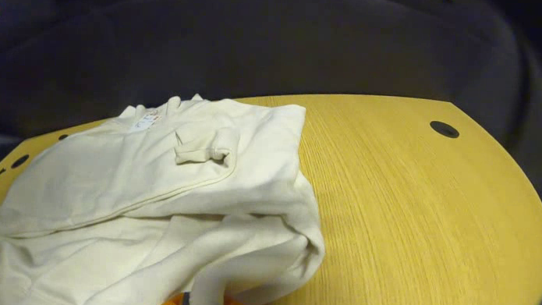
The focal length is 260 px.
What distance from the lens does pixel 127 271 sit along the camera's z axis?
0.149m

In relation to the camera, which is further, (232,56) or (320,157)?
(232,56)

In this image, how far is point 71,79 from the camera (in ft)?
1.198

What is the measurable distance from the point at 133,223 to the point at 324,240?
0.181 metres

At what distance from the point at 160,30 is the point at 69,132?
35.7 centimetres

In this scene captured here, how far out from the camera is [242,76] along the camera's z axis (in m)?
0.437

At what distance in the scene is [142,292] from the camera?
0.121 m

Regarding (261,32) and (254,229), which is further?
(261,32)

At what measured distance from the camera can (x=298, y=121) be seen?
0.363m

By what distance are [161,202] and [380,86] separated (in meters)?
0.460

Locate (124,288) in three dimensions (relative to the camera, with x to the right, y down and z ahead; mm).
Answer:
(-93, 102, 122)

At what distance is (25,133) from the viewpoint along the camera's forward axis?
438 millimetres

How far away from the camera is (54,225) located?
18.5cm

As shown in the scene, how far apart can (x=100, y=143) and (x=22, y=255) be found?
0.816ft

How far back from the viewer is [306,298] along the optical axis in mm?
151

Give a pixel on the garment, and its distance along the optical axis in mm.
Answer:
[163,215], 210 mm

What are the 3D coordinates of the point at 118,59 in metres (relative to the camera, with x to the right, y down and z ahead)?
(-0.253, -0.204, 0.361)
